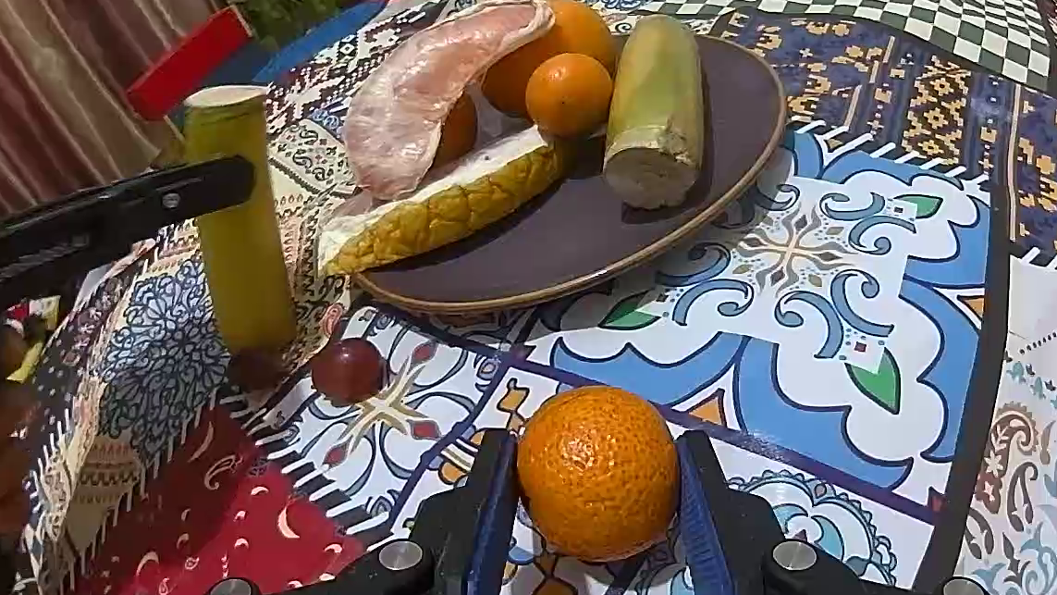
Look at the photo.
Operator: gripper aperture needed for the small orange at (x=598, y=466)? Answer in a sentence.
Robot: That'd be about 3.1 centimeters.
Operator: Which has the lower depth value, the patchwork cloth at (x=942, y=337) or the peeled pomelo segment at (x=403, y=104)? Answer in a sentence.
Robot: The patchwork cloth is closer.
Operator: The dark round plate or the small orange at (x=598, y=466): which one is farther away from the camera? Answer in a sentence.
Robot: The dark round plate is the farther one.
